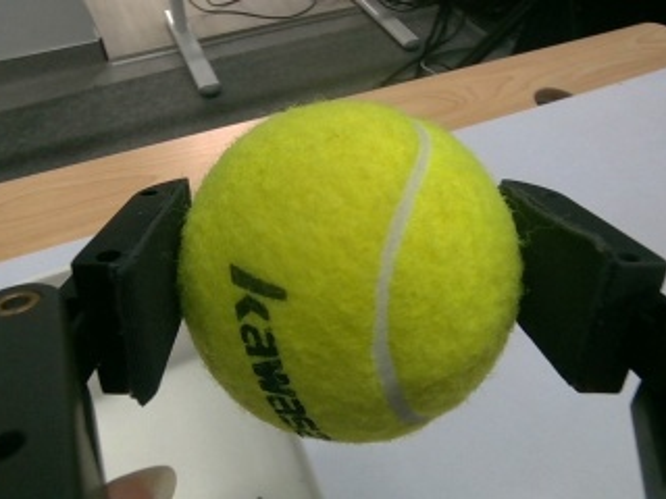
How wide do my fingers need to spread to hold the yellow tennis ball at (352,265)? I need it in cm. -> 6.5
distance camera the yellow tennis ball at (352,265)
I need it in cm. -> 7.0
